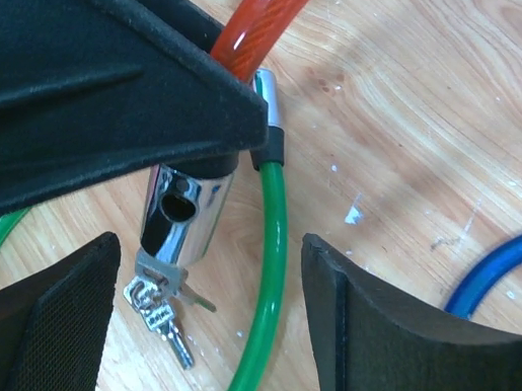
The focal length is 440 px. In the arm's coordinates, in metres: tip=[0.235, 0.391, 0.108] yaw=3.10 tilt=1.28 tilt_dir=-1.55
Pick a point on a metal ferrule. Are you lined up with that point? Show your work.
Metal ferrule: pixel (185, 199)
Spot straight below the gripper: (210, 246)
Offset right in the picture: about -0.001 m
Offset up in the picture: about 0.006 m
Picture right, in the arm's axes = (cos(yaw), sin(yaw)) = (cos(3.10), sin(3.10)) = (-0.999, 0.042)
Picture up, in the arm's axes = (-sin(yaw), cos(yaw)) = (-0.042, -0.999)
Move = offset right * picture right + offset up * picture up = -0.001 * (-0.999, 0.042) + 0.006 * (-0.042, -0.999) = (0.001, -0.006) m
Goal = tip + move = (0.235, 0.391) + (0.001, -0.006) = (0.236, 0.385) m
Length of the move = sqrt(0.001^2 + (-0.006)^2) = 0.006 m
Lined up (within 0.02 m)? 0.006 < 0.02, so yes
